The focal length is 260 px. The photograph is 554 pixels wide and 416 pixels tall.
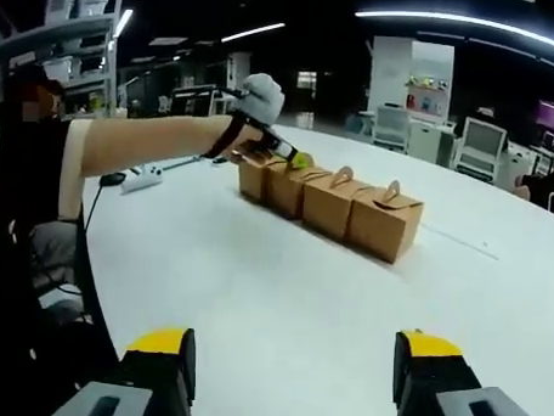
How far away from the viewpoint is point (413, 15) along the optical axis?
2619 millimetres

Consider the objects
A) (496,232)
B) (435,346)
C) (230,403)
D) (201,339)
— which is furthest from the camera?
(496,232)

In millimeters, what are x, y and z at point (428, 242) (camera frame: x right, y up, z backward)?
(291, -67, -432)

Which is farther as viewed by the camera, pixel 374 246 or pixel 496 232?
pixel 496 232

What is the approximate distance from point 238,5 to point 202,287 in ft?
15.188

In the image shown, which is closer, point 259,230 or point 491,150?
point 259,230

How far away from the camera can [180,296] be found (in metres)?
0.318

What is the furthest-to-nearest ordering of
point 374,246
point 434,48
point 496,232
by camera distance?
point 434,48, point 496,232, point 374,246

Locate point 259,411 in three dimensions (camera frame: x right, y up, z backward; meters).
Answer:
(-0.020, -0.190, -0.184)

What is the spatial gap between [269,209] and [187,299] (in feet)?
0.914

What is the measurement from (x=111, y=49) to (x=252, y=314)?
237.7 centimetres

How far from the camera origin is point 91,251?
0.389 meters

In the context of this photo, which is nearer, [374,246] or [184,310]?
[184,310]

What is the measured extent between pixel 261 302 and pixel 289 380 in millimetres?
116

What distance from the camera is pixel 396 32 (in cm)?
392.0

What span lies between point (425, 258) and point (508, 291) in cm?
17.7

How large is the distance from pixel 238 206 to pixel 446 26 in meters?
5.079

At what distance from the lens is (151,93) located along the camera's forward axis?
520.0 centimetres

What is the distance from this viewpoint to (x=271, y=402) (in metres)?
0.194

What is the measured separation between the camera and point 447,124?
10.679 ft

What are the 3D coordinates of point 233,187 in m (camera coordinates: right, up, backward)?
(-0.109, 0.051, -0.643)

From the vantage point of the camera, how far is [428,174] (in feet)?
2.653

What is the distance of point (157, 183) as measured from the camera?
0.673 meters
